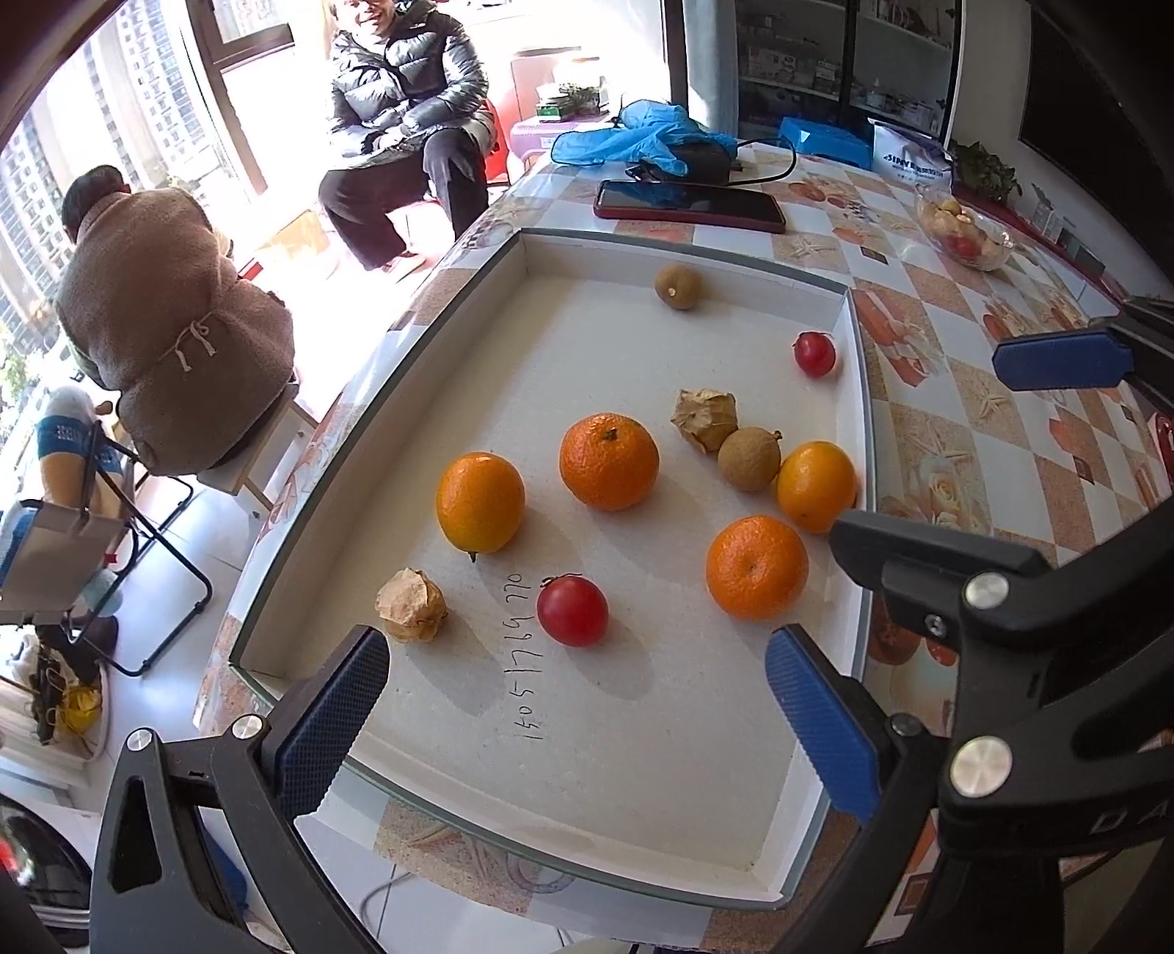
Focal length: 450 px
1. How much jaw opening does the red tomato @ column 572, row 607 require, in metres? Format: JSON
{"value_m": 0.023}
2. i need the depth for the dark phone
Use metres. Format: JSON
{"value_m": 0.316}
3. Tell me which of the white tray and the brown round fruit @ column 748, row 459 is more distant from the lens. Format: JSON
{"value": "brown round fruit"}
